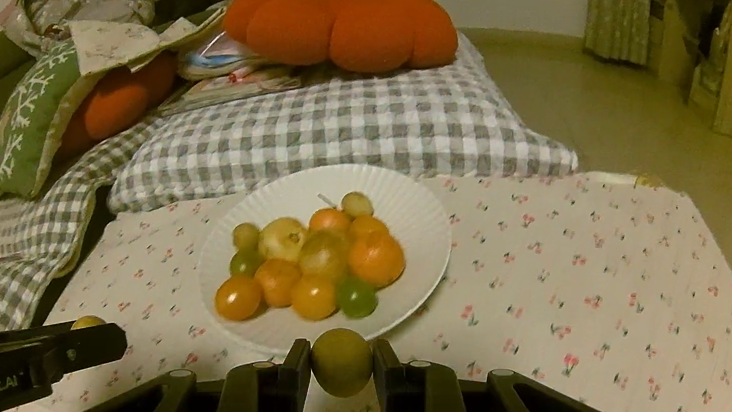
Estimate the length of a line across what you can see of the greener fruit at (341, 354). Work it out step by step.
Actual size ≈ 2.6 cm
Opposite edges: (340, 328), (344, 397)
Size in the image = √((344 - 340)² + (397 - 328)²) = 69 px
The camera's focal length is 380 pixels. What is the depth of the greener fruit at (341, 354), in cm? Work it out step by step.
Depth = focal length · actual size / size in the image = 380 · 2.6 / 69 = 14.3 cm
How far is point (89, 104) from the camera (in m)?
0.512
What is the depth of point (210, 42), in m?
0.576
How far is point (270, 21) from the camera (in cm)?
42.4
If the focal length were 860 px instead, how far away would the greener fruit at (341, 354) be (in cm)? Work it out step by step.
Depth = focal length · actual size / size in the image = 860 · 2.6 / 69 = 32.4 cm
